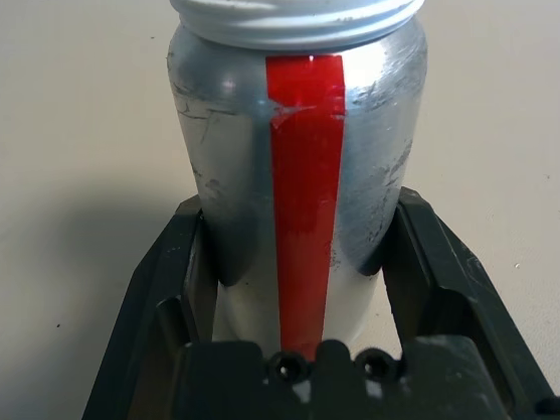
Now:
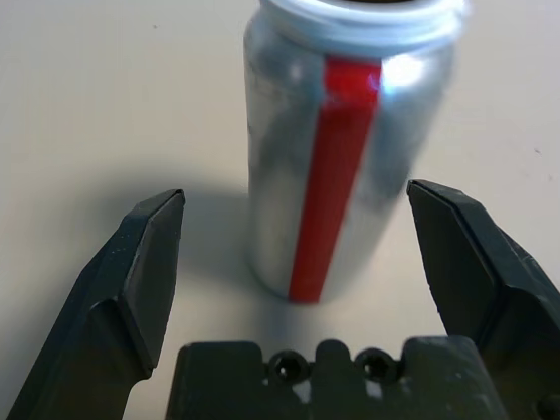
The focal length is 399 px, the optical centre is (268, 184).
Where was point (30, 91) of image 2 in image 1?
[14, 102]
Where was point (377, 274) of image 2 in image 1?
[373, 314]
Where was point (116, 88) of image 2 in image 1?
[103, 98]
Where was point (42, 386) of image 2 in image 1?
on the gripper
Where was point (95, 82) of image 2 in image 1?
[82, 91]
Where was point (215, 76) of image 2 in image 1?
hidden
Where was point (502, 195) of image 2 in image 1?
[526, 219]
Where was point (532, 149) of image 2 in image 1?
out of view
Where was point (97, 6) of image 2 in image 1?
[94, 11]
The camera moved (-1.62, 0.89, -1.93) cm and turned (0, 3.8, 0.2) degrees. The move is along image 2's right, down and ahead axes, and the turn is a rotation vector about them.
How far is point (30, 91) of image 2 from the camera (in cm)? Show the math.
In image 1: (14, 102)
Lens distortion: small
With the camera's turn undone = (14, 102) rotated by (0, -3.8, -0.2) degrees = (-25, 99)
Parallax in x = -25 - 30 = -55 px
Pixels from centre = -25 - 268 = -293 px
Depth = (focal length · move right - pixels from centre · move ahead) / parallax = (399 · (-1.62) - (-293) · (-1.93)) / (-55) = (-646.38 - 565.49) / (-55) = -1211.87 / (-55) = 22.0 cm
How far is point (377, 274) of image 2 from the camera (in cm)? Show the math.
In image 1: (373, 314)
Lens distortion: small
With the camera's turn undone = (373, 314) rotated by (0, -3.8, -0.2) degrees = (346, 312)
Parallax in y = 312 - 274 = 38 px
Pixels from centre = 312 - 184 = 128 px
Depth = (focal length · move down - pixels from centre · move ahead) / parallax = (399 · 0.89 - 128 · (-1.93)) / 38 = (355.11 - (-247.04)) / 38 = 602.15 / 38 = 15.8 cm
